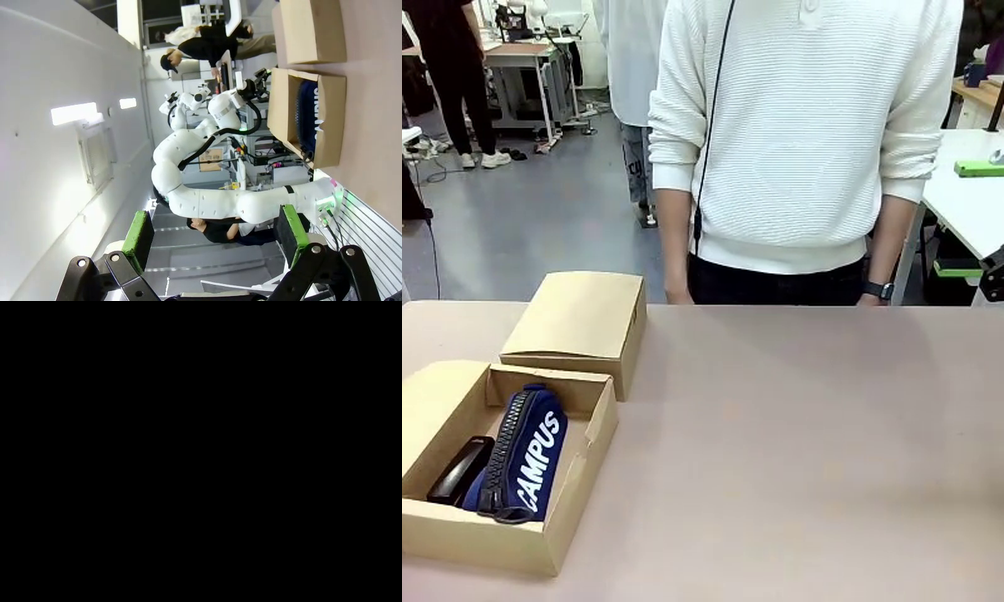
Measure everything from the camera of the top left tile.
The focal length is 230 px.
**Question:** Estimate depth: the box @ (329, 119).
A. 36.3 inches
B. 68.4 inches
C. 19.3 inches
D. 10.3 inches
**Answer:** C

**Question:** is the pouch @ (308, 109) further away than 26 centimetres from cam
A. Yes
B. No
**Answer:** A

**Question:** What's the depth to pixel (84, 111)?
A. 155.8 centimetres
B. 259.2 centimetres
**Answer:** B

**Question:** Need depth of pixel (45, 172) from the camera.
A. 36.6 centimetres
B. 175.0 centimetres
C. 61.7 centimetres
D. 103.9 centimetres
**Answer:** B

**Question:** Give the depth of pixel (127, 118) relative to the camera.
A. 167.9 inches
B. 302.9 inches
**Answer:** A

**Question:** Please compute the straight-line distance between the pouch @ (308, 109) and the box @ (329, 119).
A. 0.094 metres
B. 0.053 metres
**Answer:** A

